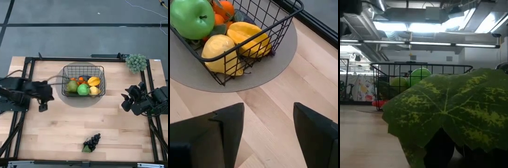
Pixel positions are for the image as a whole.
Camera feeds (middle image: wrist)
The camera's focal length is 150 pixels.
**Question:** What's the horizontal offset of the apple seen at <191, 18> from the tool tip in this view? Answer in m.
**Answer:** left by 0.125

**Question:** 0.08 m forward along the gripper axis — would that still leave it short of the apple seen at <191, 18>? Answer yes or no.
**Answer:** yes

